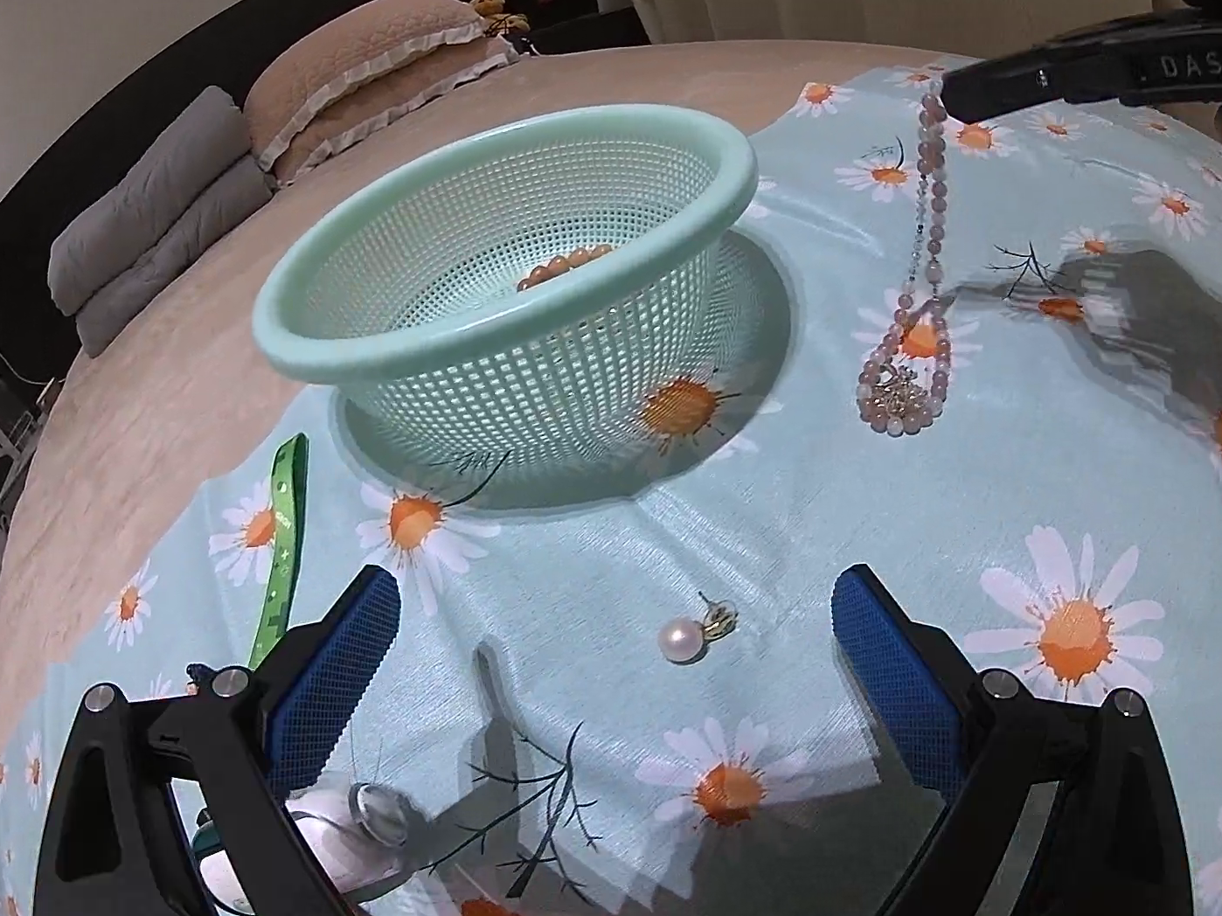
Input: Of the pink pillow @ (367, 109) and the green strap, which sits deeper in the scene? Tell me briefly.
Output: The pink pillow is more distant.
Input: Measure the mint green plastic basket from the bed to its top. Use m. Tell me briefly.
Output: I'd say 0.077 m.
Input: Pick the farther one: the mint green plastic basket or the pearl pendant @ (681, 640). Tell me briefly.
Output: the mint green plastic basket
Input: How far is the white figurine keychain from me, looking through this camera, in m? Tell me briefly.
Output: 0.096 m or so.
